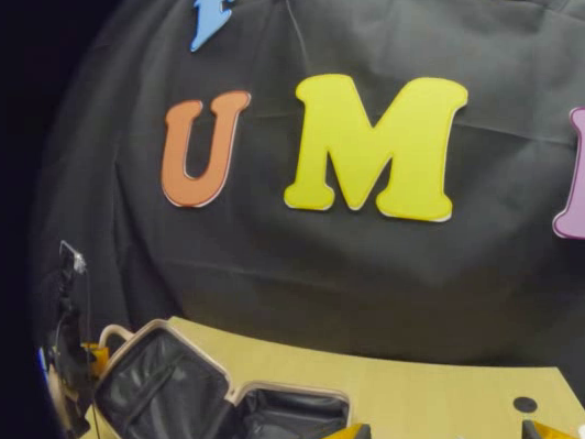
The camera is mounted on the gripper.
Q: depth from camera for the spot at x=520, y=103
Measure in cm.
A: 54.2
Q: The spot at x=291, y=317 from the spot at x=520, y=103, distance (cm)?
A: 72.1
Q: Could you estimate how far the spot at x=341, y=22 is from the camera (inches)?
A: 26.6
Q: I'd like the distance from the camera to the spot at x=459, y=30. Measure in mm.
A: 583
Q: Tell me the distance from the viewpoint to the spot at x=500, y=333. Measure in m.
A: 0.622
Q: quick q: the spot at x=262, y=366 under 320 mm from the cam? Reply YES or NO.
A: NO
